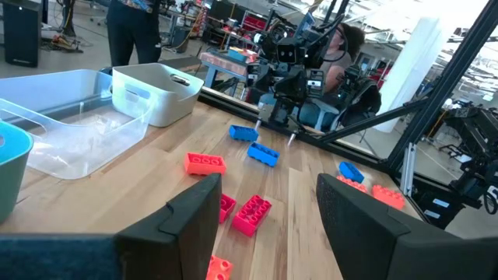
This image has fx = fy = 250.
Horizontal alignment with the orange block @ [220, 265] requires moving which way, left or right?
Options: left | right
left
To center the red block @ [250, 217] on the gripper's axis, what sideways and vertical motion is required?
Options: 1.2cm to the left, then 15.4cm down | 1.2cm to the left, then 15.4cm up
1.2cm to the left, then 15.4cm down
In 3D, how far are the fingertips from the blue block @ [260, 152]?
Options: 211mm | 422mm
422mm
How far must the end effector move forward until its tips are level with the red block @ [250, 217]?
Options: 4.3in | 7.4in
7.4in
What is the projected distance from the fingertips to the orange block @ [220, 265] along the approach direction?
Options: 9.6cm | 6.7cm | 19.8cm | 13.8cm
9.6cm
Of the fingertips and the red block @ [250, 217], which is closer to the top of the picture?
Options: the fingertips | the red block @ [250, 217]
the fingertips
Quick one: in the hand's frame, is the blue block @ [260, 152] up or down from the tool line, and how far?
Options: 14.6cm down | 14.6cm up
14.6cm down
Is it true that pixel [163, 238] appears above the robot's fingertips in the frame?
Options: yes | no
no
